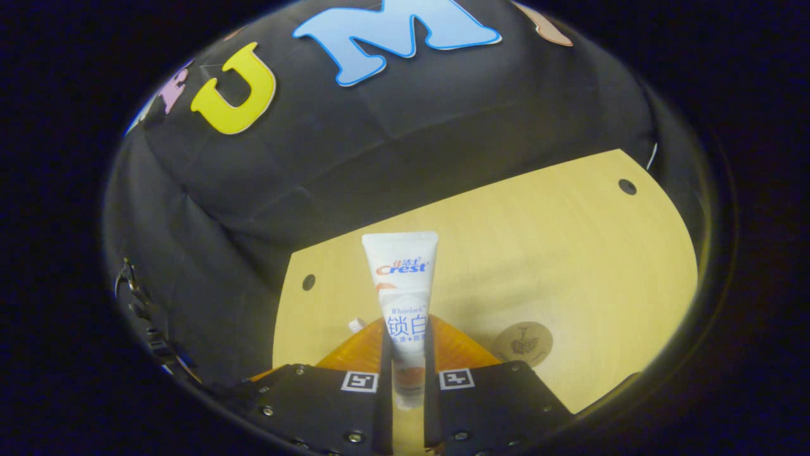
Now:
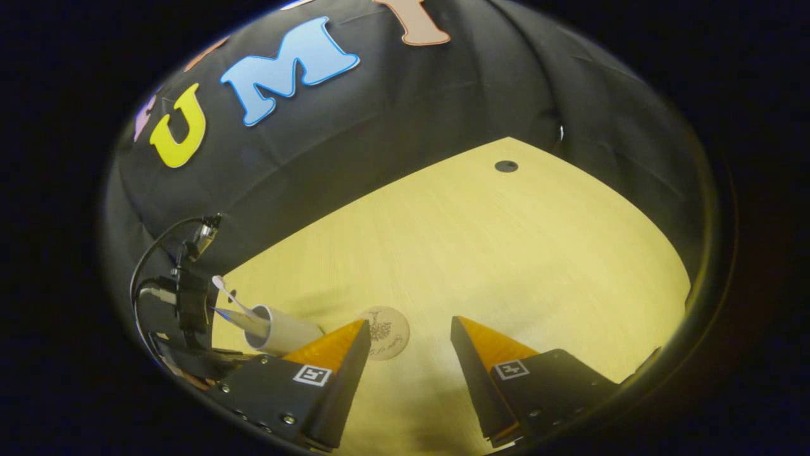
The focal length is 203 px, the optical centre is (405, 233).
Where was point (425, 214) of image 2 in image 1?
[568, 228]
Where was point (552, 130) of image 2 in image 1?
[647, 152]
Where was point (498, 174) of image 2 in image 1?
[622, 194]
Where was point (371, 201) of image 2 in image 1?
[501, 197]
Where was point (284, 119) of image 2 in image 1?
[398, 83]
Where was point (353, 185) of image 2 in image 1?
[474, 172]
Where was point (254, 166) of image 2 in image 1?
[352, 136]
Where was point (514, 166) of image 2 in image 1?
[633, 188]
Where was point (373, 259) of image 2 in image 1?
[522, 273]
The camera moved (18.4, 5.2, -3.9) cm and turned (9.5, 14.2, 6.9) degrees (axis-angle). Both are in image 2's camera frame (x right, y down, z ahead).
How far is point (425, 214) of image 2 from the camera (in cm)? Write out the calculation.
Match in image 1: (568, 228)
Lens distortion: too large to triangulate
Estimated depth ≈ 39.0 cm
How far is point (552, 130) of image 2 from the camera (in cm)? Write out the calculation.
Match in image 1: (647, 152)
Lens distortion: too large to triangulate
Estimated depth ≈ 48.4 cm
